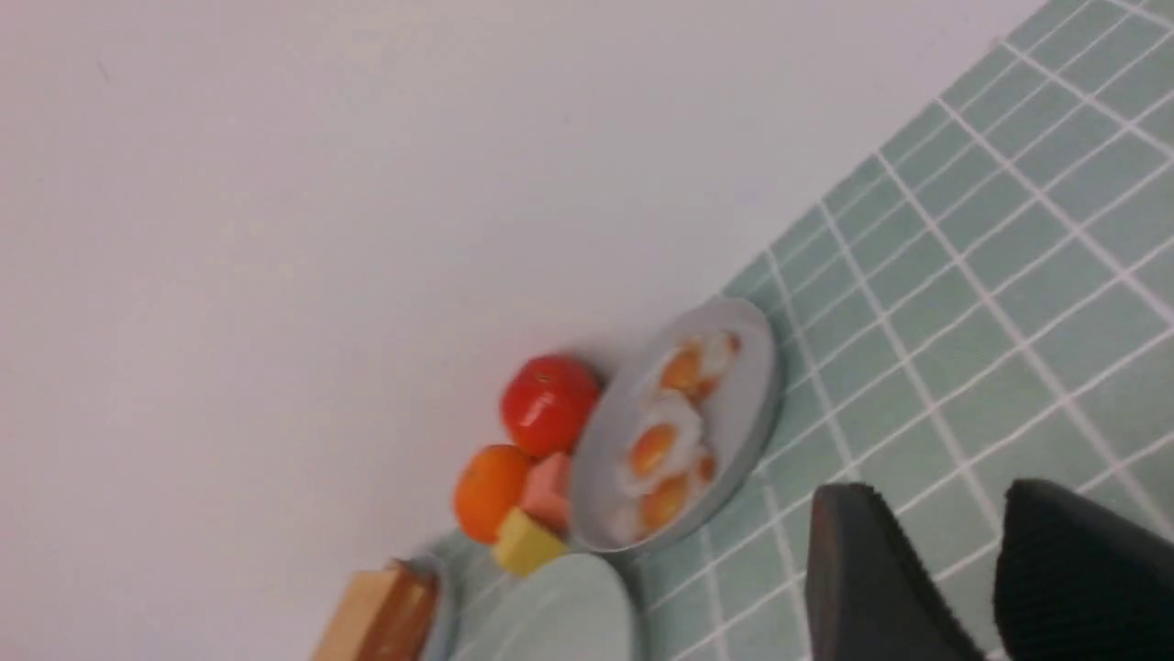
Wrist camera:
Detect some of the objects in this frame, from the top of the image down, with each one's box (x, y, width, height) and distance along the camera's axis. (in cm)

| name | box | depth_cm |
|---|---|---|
| gray oval plate | [570, 297, 211, 261] | 50.2 |
| fried egg | [659, 330, 82, 73] | 56.5 |
| red tomato | [501, 354, 99, 105] | 60.4 |
| fried egg | [616, 390, 87, 108] | 52.5 |
| orange fruit | [453, 444, 78, 100] | 60.7 |
| pink block | [519, 453, 51, 82] | 58.1 |
| orange fruit | [639, 474, 51, 58] | 50.7 |
| yellow block | [493, 508, 74, 69] | 57.1 |
| light green plate | [472, 555, 170, 106] | 52.2 |

